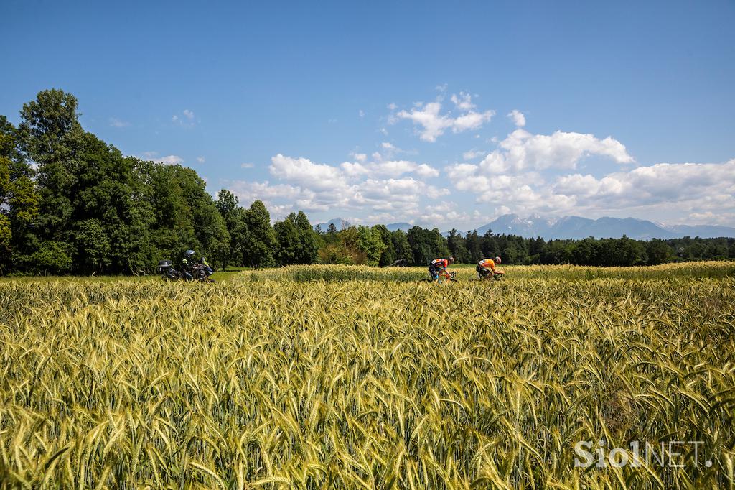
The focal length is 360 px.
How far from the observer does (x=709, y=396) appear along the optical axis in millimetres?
2205

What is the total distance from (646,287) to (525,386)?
7806 millimetres

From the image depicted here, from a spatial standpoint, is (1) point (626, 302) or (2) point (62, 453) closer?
(2) point (62, 453)

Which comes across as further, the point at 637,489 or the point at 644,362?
the point at 644,362

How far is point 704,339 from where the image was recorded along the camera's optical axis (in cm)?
382

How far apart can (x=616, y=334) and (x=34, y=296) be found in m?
10.6

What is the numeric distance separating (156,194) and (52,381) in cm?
5613

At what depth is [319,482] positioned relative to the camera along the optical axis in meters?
1.48

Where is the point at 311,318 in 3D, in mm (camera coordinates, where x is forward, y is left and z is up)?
(4379, 693, -905)

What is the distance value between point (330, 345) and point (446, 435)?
155cm

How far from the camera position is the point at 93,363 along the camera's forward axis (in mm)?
2771

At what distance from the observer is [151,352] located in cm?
334

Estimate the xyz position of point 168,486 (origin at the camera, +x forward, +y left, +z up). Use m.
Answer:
(1.54, 0.86, -1.04)

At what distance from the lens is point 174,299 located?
6.38m

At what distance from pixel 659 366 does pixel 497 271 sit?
13940mm

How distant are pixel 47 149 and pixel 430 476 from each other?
52519 millimetres

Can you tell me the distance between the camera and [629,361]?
2.94m

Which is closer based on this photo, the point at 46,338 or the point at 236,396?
the point at 236,396

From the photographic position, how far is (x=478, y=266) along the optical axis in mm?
16547

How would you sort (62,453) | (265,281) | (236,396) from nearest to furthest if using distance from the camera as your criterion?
(62,453) < (236,396) < (265,281)

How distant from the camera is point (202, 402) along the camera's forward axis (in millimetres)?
2348

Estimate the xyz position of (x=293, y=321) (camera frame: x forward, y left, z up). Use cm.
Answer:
(444, 93, -95)

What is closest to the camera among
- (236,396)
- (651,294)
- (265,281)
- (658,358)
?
(236,396)
